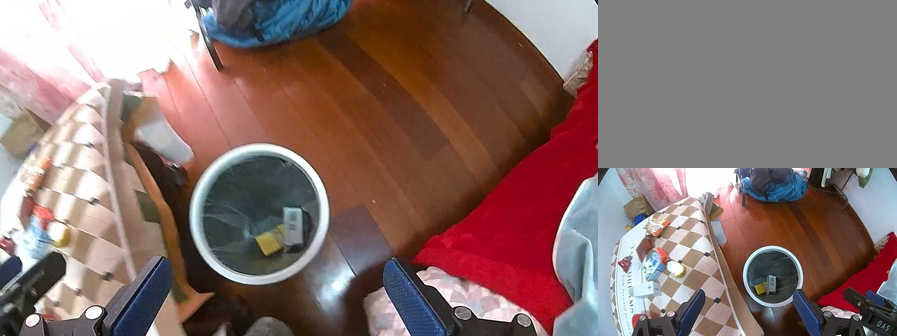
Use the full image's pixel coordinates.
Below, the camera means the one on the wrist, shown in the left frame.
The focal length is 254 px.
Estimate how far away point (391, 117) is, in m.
0.727
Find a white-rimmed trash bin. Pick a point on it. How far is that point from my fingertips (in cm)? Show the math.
Where the fingertips would meet: at (279, 255), depth ≈ 12.9 cm
White-rimmed trash bin: at (198, 218), depth ≈ 45.2 cm
Ahead = object depth - fingertip depth = 45.2 - 12.9 = 32.3 cm
Right of the fingertips ≈ -14.9 cm
Down from the fingertips ≈ 2.6 cm
Total distance = √(ahead² + right² + down²) = √(32.3² + (-14.9)² + 2.6²) = 35.7 cm
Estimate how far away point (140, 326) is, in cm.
7.3
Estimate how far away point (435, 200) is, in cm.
62.8
